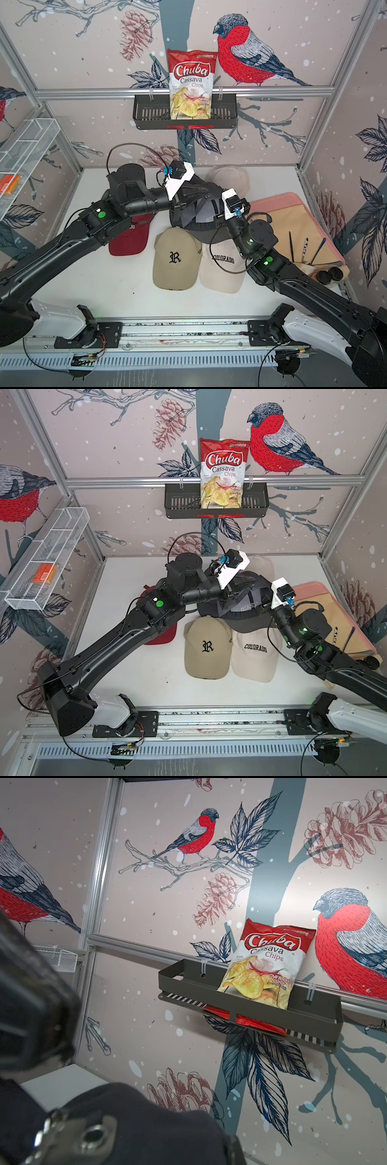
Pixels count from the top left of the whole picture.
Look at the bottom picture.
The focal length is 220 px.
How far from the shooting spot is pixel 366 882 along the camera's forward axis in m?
0.461

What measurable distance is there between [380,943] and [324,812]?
33.9 centimetres

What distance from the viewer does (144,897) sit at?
29.98 inches

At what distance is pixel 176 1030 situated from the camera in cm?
70.8

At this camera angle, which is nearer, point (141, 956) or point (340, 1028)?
point (340, 1028)

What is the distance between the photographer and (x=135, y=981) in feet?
2.554

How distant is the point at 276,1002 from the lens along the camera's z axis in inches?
16.50

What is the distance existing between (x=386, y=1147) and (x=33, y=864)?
112.1 cm

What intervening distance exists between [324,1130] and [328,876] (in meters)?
0.593

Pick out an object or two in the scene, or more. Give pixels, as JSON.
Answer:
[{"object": "metal buckle", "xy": [82, 1136]}]

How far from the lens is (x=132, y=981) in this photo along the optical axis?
0.784m

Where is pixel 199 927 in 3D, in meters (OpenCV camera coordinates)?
(0.026, -0.126, 0.672)

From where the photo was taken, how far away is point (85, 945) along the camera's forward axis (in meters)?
0.828

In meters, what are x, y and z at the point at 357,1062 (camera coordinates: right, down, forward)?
(0.397, 0.204, 0.473)

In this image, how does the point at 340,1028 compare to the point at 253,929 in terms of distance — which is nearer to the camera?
the point at 340,1028

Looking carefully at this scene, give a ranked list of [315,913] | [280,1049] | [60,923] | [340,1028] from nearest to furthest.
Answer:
[340,1028] → [315,913] → [280,1049] → [60,923]

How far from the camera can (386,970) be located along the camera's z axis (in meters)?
0.441

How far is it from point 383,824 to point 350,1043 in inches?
19.37
